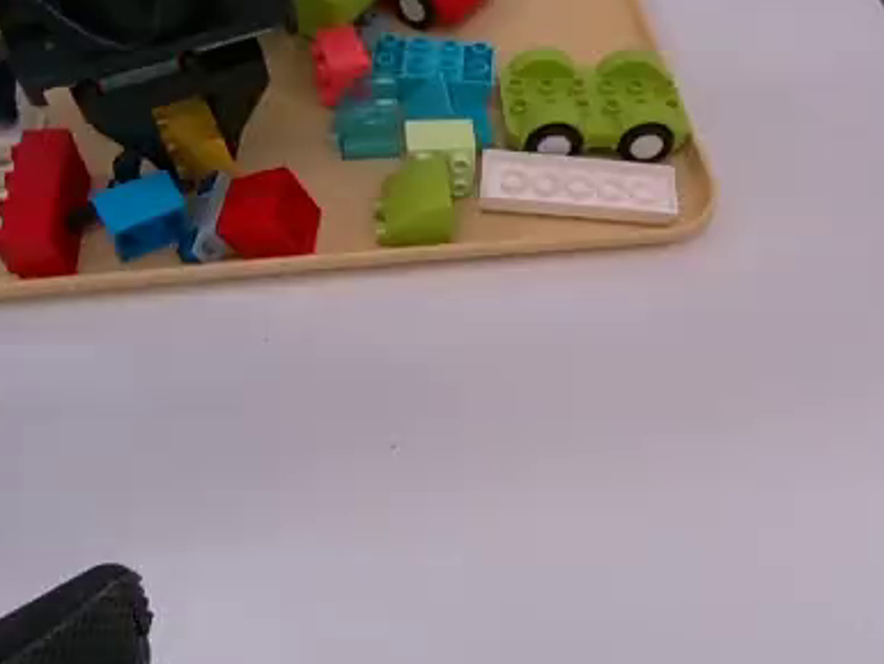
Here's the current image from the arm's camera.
<question>Within 4 cm, is the end effector aimed at the block near 591,189? Reply YES or NO.</question>
<answer>NO</answer>
<question>By how much should the gripper move forward to bring its tips level with the block near 591,189?</question>
<answer>34.3 cm</answer>
